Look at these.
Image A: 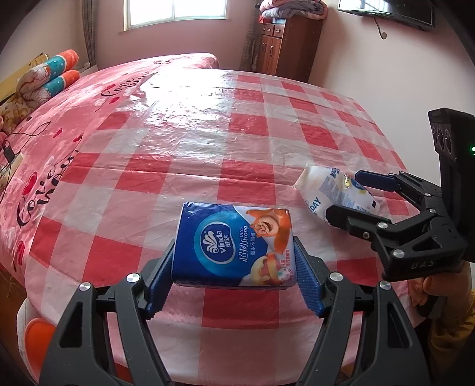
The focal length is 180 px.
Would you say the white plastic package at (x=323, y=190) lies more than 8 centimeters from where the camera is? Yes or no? Yes
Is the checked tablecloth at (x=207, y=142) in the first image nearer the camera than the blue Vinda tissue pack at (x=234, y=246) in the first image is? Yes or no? No
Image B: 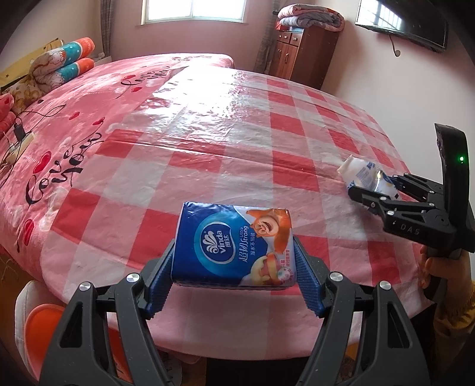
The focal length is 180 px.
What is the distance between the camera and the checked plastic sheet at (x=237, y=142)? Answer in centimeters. 22.4
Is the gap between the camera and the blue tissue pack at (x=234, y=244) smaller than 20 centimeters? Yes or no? Yes
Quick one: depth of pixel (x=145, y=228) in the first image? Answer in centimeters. 14.7
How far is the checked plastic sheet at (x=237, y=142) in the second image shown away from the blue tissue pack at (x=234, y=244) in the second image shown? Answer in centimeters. 15.3
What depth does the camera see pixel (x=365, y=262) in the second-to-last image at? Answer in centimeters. 14.1
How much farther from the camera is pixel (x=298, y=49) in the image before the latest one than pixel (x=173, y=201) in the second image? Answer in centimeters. 89.4
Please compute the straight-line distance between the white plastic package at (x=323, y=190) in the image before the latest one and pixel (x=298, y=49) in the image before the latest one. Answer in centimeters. 152.6
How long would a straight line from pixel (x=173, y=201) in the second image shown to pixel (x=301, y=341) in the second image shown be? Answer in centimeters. 16.3
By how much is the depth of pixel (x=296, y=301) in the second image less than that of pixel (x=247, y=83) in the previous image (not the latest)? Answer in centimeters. 24.9
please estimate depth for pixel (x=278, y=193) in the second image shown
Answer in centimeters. 18.3
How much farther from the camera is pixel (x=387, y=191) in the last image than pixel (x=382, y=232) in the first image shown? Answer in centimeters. 7.5
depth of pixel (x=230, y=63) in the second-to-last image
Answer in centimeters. 202.5
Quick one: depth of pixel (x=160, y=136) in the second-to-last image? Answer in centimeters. 22.4
